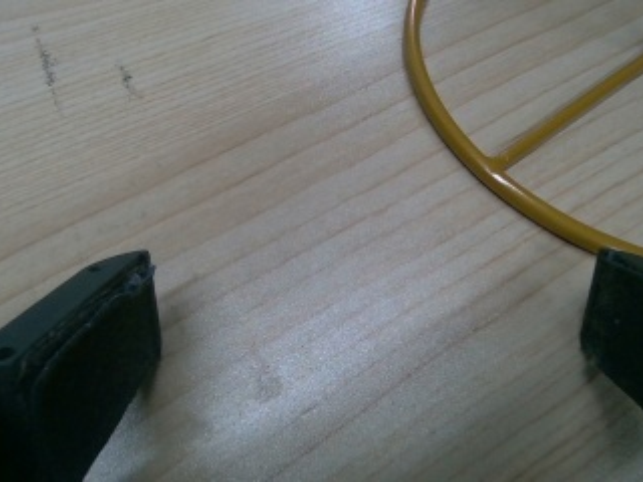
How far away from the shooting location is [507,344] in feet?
0.376

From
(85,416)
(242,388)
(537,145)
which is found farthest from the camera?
(537,145)

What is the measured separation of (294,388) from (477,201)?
0.077 metres

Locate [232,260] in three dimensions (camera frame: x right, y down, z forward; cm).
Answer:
(-2.6, 0.6, 12.6)

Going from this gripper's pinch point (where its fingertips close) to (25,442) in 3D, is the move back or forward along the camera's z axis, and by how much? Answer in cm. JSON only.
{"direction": "back", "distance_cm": 5.6}

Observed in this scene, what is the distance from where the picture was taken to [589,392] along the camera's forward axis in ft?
0.351

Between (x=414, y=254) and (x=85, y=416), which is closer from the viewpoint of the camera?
(x=85, y=416)

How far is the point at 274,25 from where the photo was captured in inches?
6.61

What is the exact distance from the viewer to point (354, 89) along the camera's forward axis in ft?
0.503

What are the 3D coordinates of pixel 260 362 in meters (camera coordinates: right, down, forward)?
(-0.016, 0.032, 0.113)

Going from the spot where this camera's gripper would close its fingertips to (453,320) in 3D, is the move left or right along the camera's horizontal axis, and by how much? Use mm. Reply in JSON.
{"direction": "right", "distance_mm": 25}

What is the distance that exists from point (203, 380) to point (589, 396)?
0.097 meters

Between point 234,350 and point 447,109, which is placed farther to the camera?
point 447,109

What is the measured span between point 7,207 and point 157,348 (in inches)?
3.21

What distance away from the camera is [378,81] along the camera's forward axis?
6.09 inches

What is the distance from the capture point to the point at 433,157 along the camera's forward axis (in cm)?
14.0

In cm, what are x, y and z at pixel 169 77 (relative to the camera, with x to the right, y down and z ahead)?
(-5.5, -5.9, 15.7)

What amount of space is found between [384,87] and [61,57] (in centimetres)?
12.1

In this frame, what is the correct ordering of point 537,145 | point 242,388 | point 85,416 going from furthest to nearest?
1. point 537,145
2. point 242,388
3. point 85,416

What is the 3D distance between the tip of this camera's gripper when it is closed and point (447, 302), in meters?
0.027

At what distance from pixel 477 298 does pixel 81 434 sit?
97 mm

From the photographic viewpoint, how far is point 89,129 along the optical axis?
0.148 m

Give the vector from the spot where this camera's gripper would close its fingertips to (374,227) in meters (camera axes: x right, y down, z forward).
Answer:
(0.006, -0.011, 0.016)

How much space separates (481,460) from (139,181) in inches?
4.91

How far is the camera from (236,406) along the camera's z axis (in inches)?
4.29

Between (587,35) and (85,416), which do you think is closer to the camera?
(85,416)

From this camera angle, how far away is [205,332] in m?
0.117
